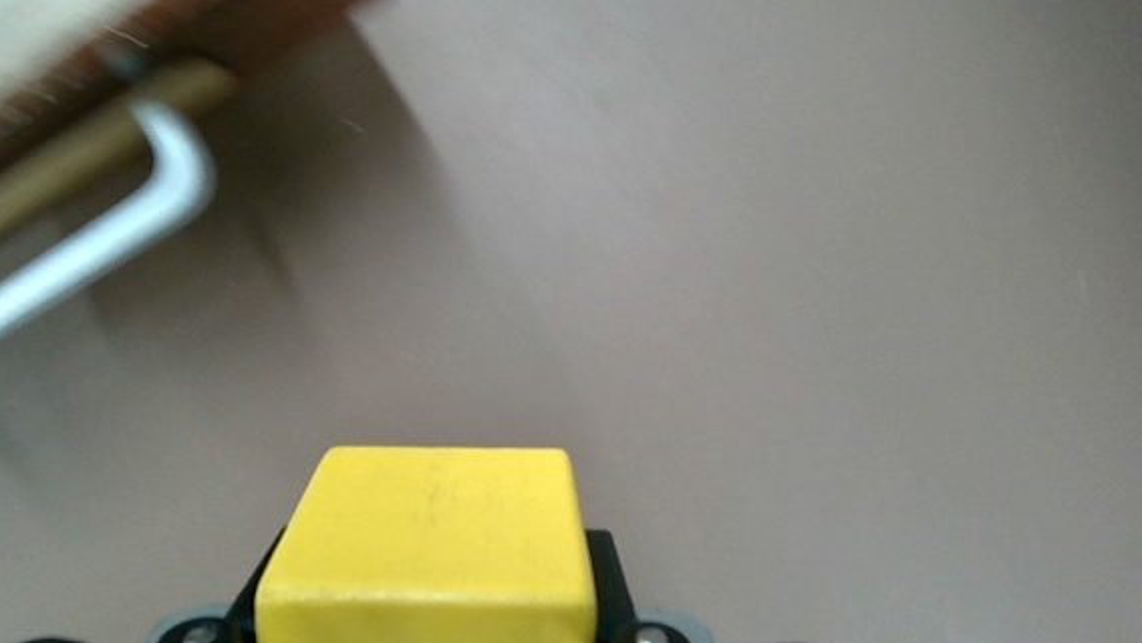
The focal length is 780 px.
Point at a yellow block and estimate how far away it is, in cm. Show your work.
Location: (427, 597)
Opposite edges: (256, 608), (595, 608)
Span in the image = 595 − 256 = 339 px
Real span ≈ 5.0 cm
Distance from the camera = focal length × real span ÷ span in the image = 780 × 5.0 ÷ 339 = 11.5 cm
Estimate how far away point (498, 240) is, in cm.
37.0
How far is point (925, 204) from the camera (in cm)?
35.4
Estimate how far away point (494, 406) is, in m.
0.368
